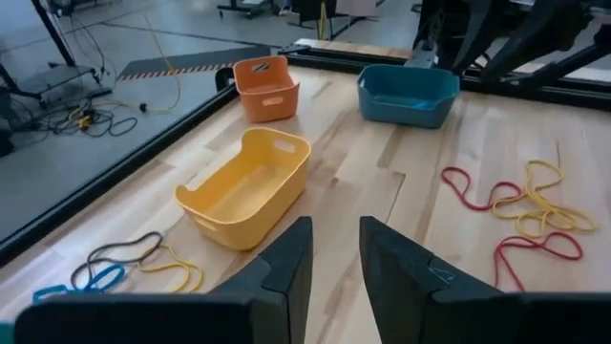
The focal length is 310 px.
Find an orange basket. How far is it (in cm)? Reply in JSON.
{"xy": [258, 80], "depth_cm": 61.7}
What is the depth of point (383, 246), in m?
0.08
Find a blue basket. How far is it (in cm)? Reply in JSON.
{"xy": [408, 95], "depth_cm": 55.2}
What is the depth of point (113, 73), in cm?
302.9
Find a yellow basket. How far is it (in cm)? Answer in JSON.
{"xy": [236, 205], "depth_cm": 38.3}
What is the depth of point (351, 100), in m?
0.57
